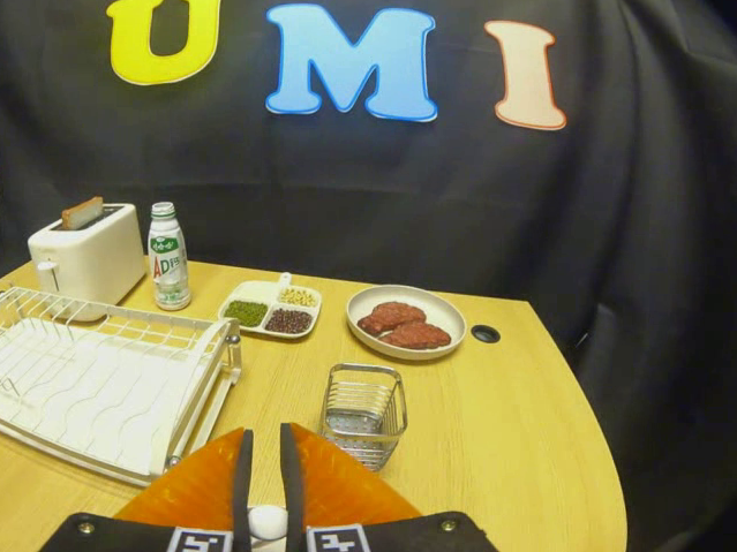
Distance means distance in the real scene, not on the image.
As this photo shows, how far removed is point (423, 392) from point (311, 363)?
16.0 centimetres

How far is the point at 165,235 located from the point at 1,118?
81.2 cm

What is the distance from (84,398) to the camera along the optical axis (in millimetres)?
334

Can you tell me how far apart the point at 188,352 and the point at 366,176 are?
0.519 metres

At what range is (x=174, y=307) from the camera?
1.862 feet

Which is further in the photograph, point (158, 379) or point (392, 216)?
point (392, 216)

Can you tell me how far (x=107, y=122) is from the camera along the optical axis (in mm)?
651

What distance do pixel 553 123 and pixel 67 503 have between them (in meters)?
1.065

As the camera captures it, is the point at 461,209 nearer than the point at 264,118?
No

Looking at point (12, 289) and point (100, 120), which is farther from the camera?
point (100, 120)

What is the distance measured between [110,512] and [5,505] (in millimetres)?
125

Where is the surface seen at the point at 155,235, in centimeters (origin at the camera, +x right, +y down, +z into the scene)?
(-32.3, -7.4, 51.1)

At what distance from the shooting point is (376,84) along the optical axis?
0.677m

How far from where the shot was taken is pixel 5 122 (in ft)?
1.925

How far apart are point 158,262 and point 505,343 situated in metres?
0.597

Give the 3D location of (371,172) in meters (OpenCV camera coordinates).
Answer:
(0.015, -0.242, 0.753)

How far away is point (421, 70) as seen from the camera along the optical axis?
666mm

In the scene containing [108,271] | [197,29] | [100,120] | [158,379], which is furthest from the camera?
[100,120]

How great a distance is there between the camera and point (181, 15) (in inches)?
22.20

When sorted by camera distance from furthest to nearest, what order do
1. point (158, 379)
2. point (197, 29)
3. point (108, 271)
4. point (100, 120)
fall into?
point (100, 120) → point (197, 29) → point (108, 271) → point (158, 379)

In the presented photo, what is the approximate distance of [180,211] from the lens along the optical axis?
76.2 cm

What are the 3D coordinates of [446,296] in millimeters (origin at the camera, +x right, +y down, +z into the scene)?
(163, 47, 768)

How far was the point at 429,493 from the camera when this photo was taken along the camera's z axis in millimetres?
327
